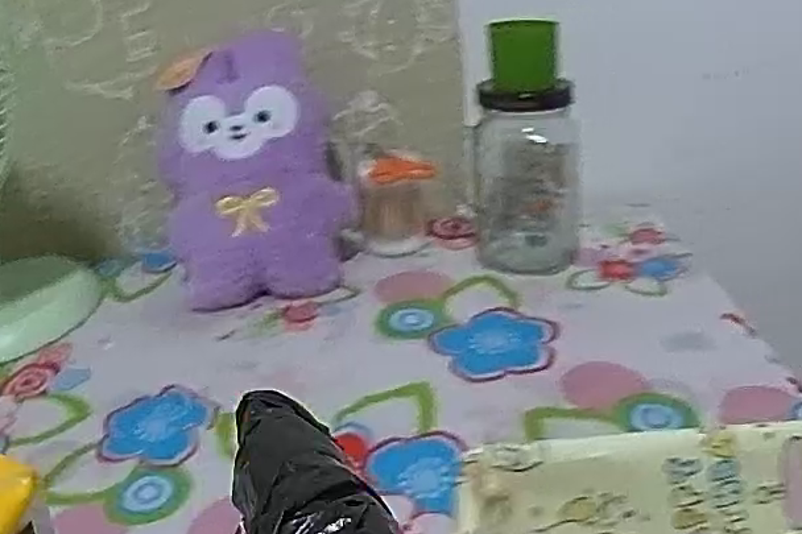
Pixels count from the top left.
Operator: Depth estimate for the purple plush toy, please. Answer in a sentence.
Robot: The camera sees the purple plush toy at a depth of 576 mm.
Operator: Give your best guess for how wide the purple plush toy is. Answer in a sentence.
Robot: The purple plush toy is approximately 126 mm in width.
